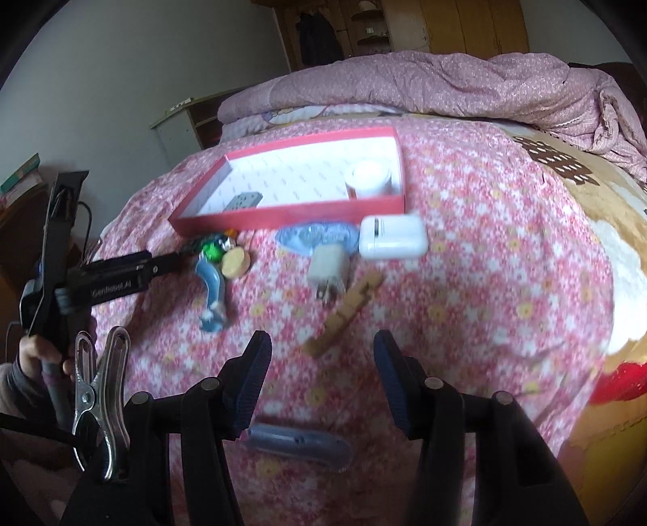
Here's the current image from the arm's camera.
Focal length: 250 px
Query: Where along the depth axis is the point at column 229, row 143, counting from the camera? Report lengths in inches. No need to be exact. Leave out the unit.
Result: 24
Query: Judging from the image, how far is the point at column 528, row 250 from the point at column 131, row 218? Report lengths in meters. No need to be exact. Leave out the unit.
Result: 0.60
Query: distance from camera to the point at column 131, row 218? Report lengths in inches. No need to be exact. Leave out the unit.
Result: 15
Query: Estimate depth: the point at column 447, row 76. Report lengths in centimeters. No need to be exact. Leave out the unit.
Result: 50
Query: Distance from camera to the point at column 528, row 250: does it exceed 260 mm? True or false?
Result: false
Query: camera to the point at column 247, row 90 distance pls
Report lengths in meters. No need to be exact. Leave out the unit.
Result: 0.79
